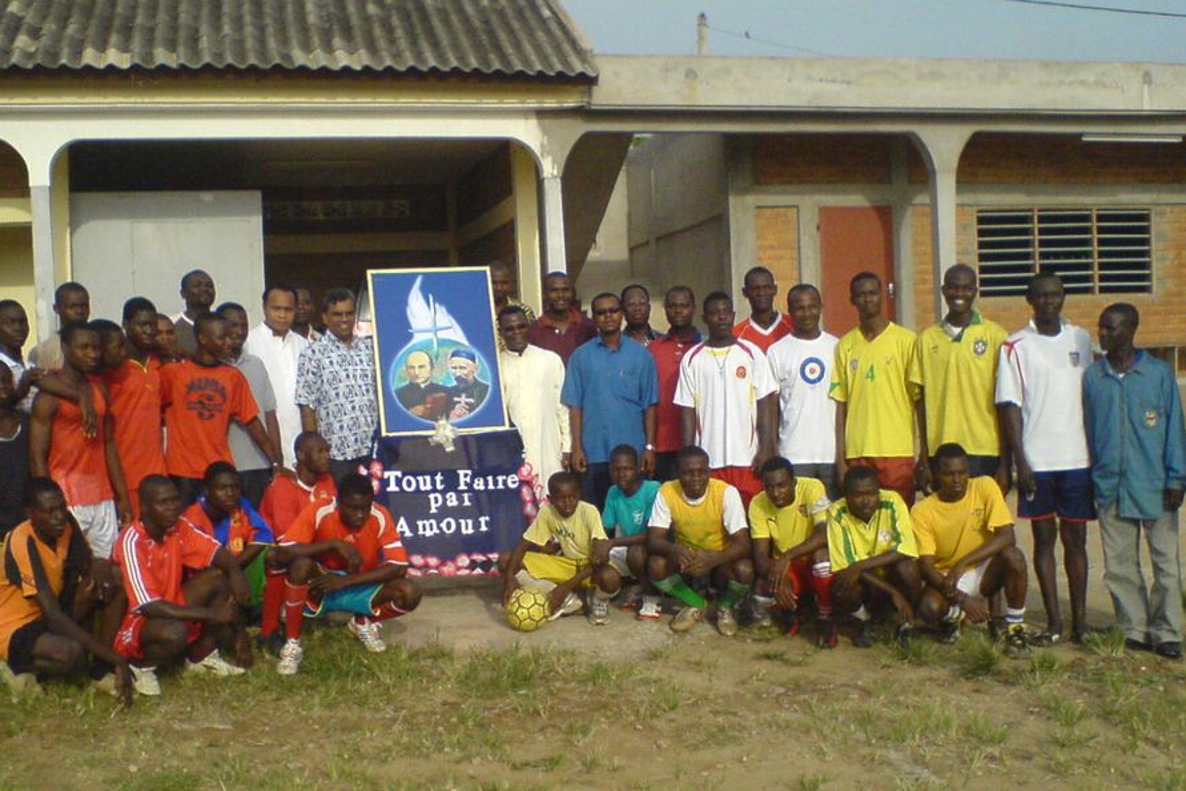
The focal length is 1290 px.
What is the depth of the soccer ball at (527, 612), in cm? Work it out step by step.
Endpoints: (527, 586), (527, 632)
Physical size ≈ 24.6 cm
Size in the image = 632 - 586 = 46 px
Distance = focal length · physical size / size in the image = 1290 · 24.6 / 46 = 689.9 cm
